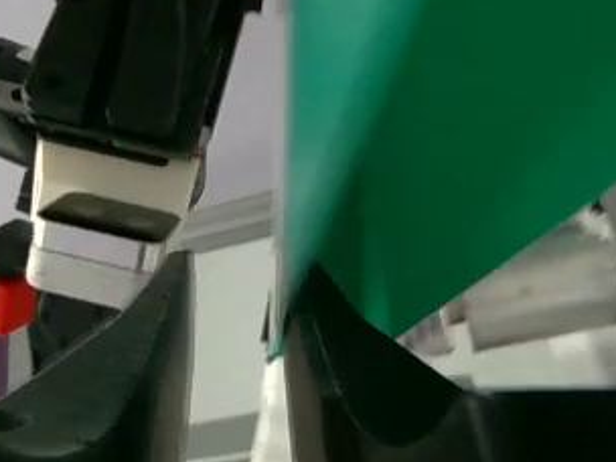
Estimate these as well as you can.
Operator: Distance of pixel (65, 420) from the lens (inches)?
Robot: 3.0 inches
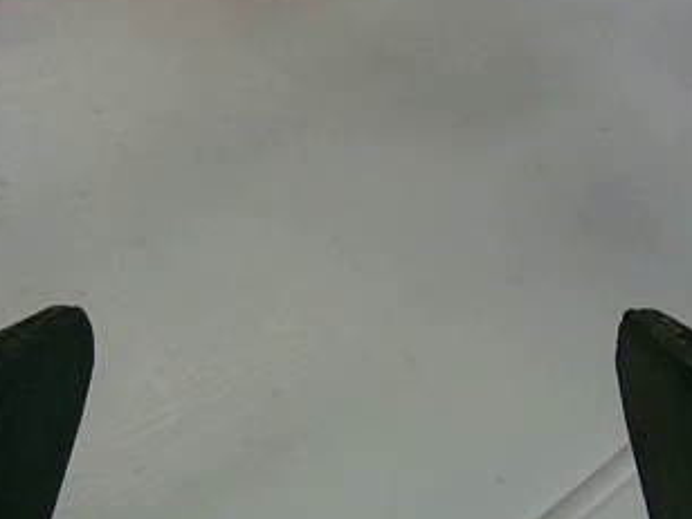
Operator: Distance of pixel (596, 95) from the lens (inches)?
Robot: 20.1 inches
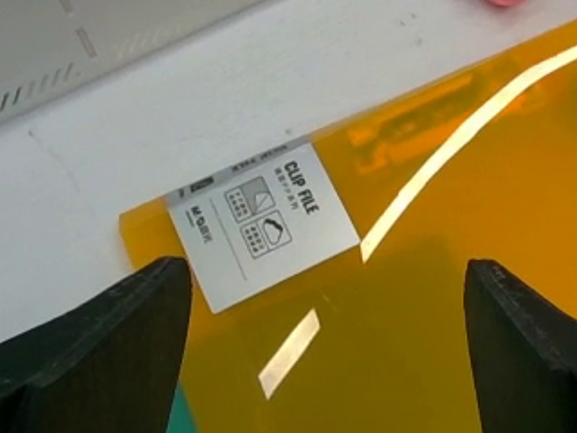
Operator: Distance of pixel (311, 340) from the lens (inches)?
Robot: 11.8 inches
